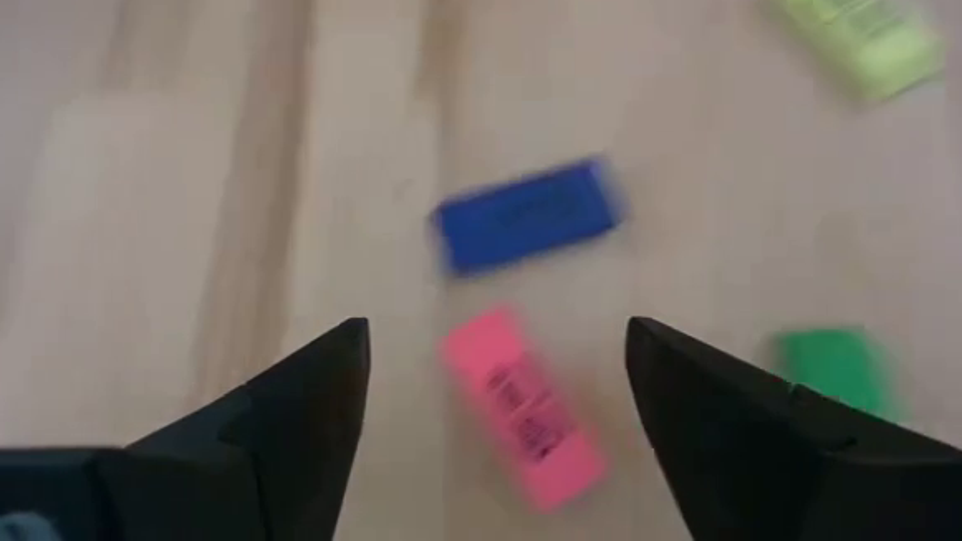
The pink eraser near (553, 455) is positioned to the gripper's right.
The end effector reaches the yellow eraser near (881, 47) with its fingertips after moving 0.114 m to the right, 0.055 m up and 0.065 m forward.
Looking through the camera, the blue eraser near (502, 224) is about 0.150 m away.
The image puts the pink eraser near (553, 455) at a depth of 0.132 m.
The left-right offset of the blue eraser near (502, 224) with respect to the end effector is 0.006 m to the right.
